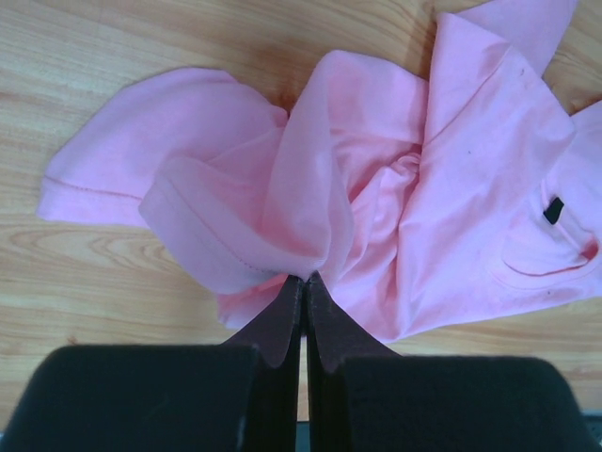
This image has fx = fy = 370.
d_depth(the spot at pixel (210, 204), the spot at pixel (163, 409))	0.150 meters
camera range to the spot at pixel (580, 320)	0.438 meters
viewer distance to the spot at pixel (325, 249)	0.151 meters
